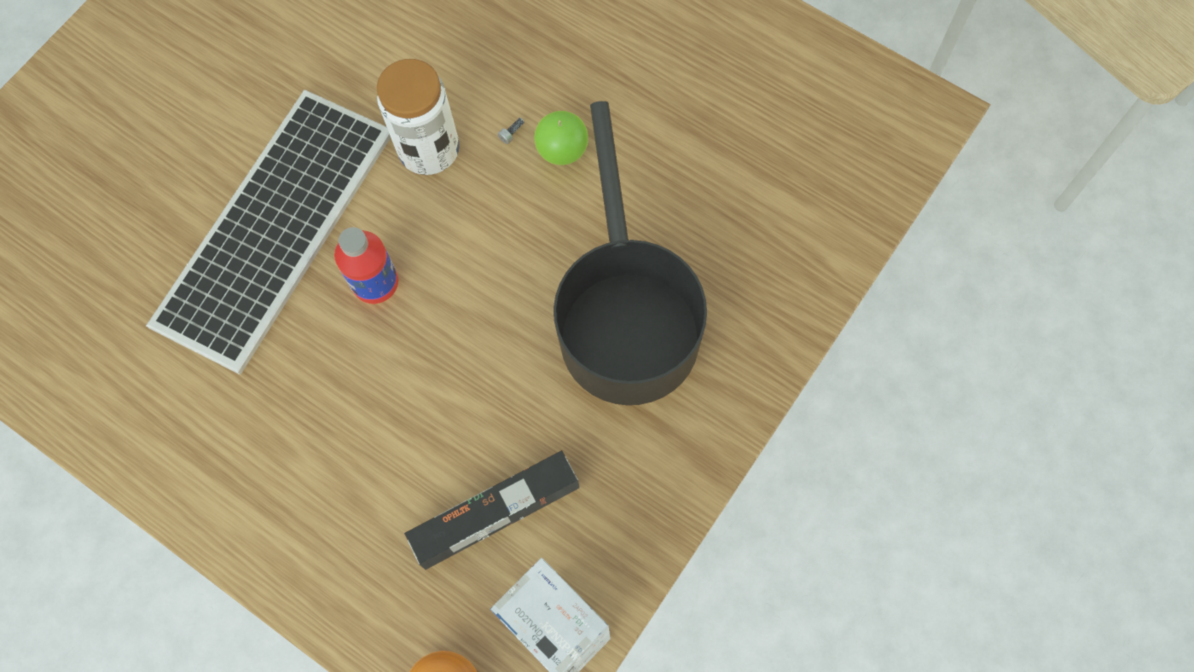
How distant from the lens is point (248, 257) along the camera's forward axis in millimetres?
1393

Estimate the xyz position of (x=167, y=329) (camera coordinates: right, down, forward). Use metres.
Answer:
(-0.509, -0.008, 1.366)

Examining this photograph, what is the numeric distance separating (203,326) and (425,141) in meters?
0.342

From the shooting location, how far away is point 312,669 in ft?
6.977

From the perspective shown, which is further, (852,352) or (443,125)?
(852,352)

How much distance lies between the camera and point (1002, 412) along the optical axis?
2.258 meters

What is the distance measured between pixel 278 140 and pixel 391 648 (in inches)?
25.16

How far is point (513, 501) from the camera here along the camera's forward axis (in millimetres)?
1258

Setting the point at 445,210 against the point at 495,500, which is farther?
the point at 445,210

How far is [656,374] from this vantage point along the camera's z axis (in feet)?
4.410

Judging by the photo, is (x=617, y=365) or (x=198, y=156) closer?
(x=617, y=365)

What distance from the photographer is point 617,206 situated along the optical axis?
1.309 metres

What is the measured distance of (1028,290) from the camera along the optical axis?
234.1 centimetres

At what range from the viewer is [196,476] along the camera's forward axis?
1.320 m

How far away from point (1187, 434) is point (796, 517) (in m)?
0.780

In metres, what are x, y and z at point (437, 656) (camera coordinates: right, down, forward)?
(-0.165, 0.331, 1.193)

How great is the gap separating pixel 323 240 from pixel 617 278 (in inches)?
14.27
